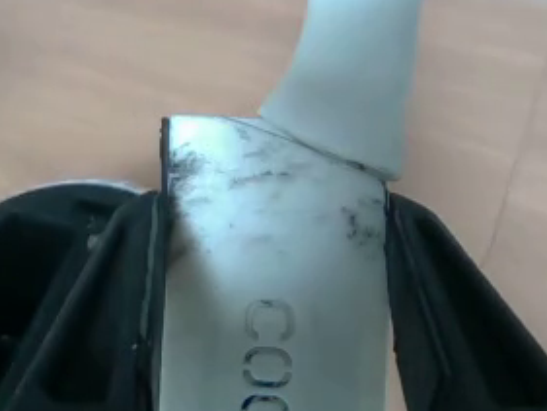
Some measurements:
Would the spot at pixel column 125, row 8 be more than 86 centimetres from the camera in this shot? no
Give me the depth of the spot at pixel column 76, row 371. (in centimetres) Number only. 8.7
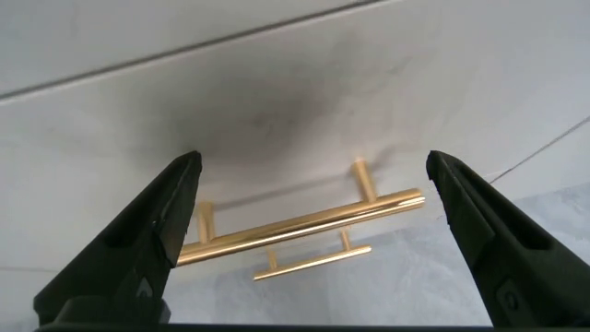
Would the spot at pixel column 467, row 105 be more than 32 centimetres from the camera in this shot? no
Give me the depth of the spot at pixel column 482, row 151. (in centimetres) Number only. 21.8
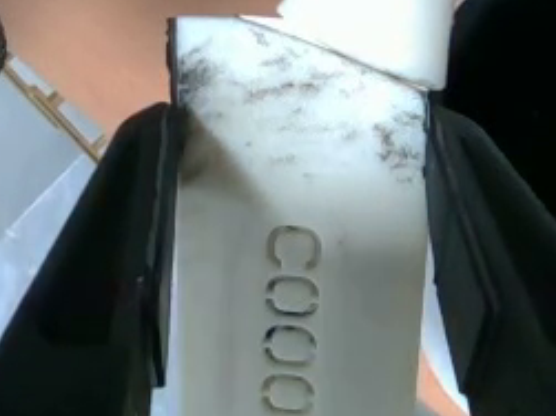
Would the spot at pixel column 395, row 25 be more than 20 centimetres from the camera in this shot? no
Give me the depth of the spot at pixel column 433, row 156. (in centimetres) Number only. 12.2
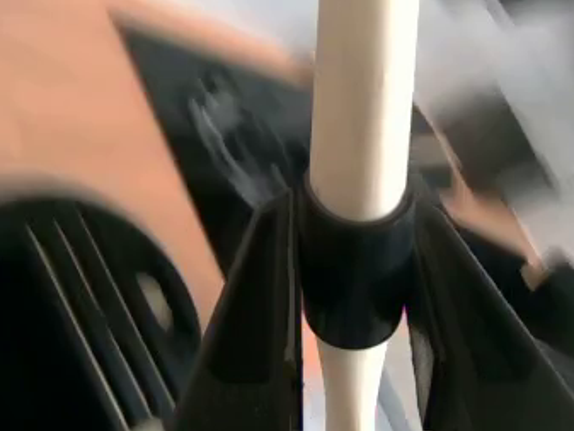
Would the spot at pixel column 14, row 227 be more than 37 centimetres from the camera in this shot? no
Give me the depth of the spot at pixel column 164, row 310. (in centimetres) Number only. 28.1
